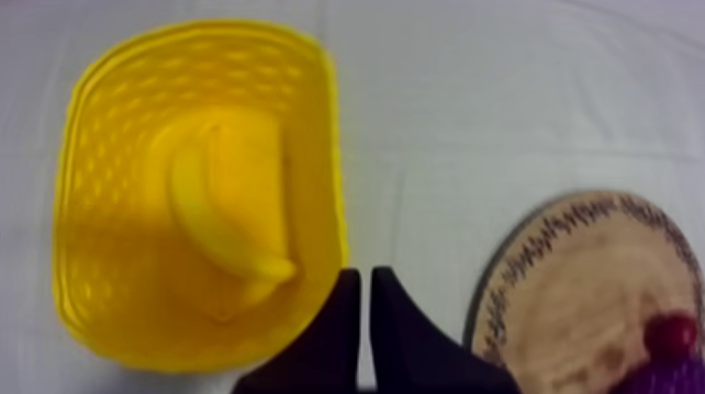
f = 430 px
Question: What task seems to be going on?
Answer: Probably moving toy fruit between containers.

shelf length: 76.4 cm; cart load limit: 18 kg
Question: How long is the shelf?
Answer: The shelf is 76.4 cm long.

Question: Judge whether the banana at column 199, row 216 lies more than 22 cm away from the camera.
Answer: yes

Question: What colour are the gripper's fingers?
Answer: The gripper's fingers are black.

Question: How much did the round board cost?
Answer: Can't tell from the photo.

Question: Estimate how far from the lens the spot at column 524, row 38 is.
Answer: 44.1 cm

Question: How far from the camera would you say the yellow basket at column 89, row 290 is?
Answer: 24.2 cm

